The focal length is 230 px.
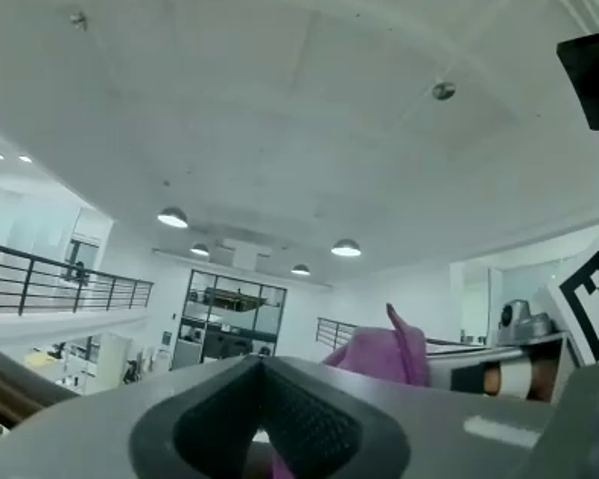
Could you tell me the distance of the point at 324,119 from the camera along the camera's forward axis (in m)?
2.91

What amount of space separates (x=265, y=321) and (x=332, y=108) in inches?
256.62

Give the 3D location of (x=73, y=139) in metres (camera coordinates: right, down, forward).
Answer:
(-2.875, -1.372, 1.975)

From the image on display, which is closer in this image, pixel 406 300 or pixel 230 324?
pixel 406 300

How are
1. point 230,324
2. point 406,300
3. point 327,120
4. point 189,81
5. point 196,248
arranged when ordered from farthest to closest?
point 230,324
point 196,248
point 406,300
point 327,120
point 189,81

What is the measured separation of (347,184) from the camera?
13.576 feet

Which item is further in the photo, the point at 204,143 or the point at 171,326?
the point at 171,326

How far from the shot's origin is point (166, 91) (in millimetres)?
2413

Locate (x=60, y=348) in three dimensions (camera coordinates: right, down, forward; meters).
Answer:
(-7.535, 3.641, 4.500)

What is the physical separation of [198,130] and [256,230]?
341.4 centimetres

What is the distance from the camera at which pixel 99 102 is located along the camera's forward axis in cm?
209.2

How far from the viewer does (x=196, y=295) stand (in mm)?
6843

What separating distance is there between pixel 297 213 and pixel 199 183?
2.23 meters

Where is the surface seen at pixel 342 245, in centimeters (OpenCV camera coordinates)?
(70.4, 9.7, 376.1)

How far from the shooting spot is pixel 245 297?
7.35m

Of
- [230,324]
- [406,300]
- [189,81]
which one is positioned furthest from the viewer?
[230,324]

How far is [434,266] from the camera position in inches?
144.98

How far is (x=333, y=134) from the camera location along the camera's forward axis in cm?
314.2

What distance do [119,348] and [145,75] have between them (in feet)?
23.37

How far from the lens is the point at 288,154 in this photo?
142.03 inches

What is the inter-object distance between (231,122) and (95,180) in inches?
94.18

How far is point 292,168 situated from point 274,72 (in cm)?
176.6
